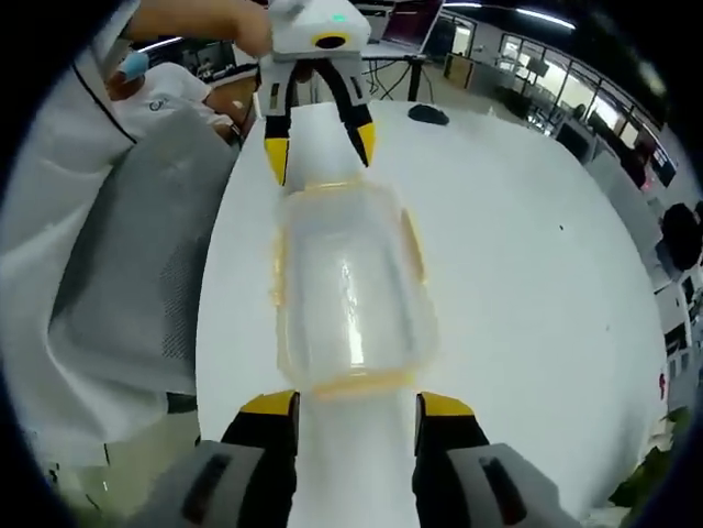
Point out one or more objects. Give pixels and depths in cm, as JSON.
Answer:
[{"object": "container", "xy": [349, 286], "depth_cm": 24.3}, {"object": "near-end latch", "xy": [346, 383], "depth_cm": 19.8}, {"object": "dark computer mouse", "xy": [423, 112], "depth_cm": 42.7}]

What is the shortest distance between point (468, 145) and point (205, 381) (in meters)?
0.60

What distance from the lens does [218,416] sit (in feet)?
0.58

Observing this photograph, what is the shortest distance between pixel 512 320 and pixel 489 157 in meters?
0.36

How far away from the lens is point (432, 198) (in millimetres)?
306

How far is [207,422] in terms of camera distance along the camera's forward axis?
6.72 inches

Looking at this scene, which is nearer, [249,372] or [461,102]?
[249,372]

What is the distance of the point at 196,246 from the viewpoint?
0.931 ft

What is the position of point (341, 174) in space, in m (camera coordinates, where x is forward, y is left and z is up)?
(0.329, 0.018, 0.162)

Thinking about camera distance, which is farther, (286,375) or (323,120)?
(323,120)

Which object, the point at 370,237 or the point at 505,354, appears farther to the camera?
the point at 370,237

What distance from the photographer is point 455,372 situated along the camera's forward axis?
20.0 centimetres

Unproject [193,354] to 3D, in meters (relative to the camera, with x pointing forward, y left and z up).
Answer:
(0.226, 0.197, -0.093)

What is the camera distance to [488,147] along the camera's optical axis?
40.0 centimetres

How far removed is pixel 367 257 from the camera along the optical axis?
26.0 cm

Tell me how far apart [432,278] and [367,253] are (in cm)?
7.9

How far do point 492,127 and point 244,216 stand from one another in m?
0.69

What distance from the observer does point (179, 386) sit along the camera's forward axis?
178 millimetres
